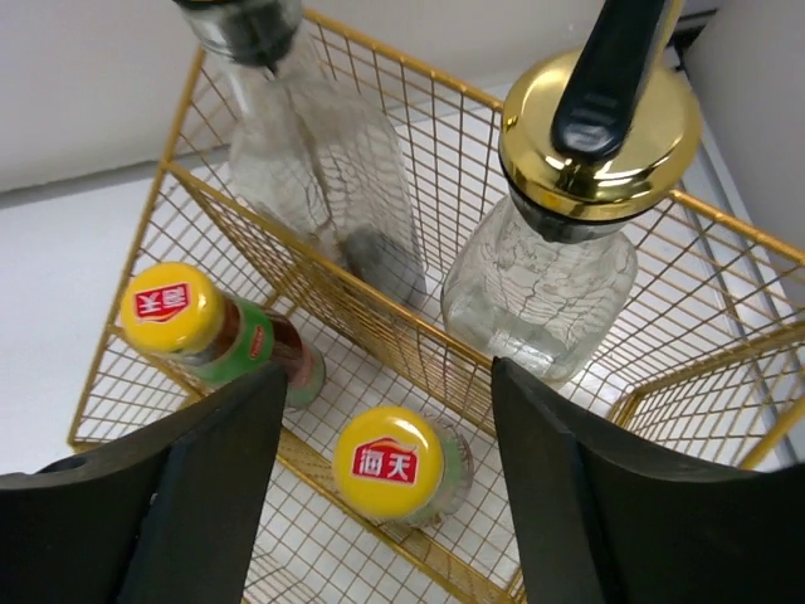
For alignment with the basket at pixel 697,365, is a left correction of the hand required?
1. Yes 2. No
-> 2
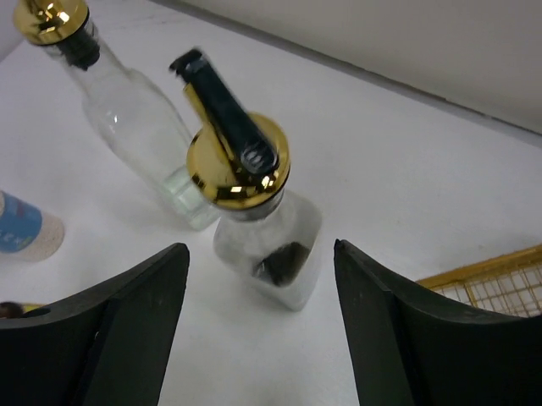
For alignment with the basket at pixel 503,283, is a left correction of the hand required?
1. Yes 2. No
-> 2
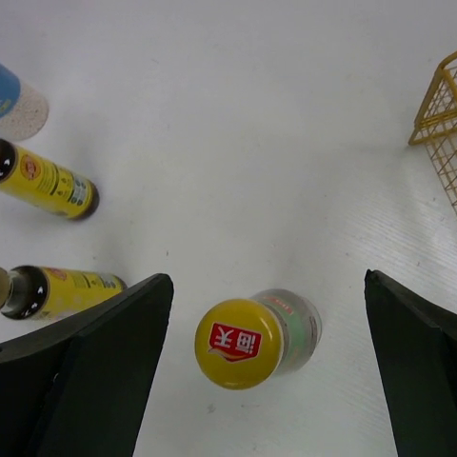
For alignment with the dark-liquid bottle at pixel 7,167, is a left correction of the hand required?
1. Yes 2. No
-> 1
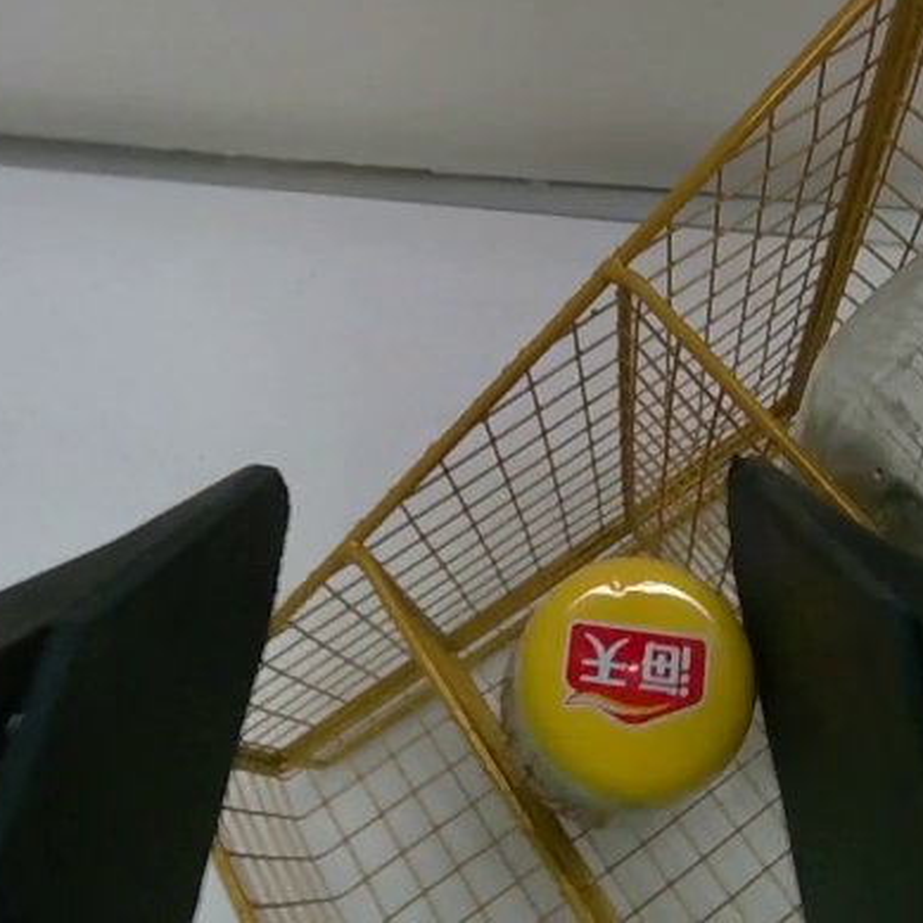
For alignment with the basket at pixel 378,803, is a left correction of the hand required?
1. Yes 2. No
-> 1
